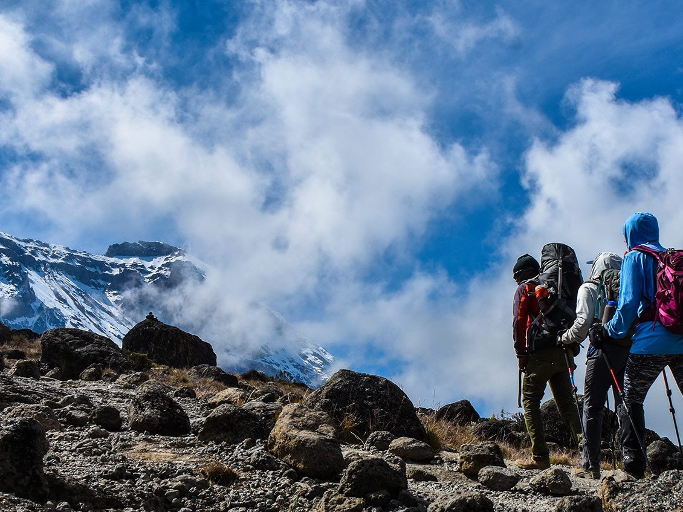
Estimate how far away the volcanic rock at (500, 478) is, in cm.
525.0
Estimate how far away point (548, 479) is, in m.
4.961
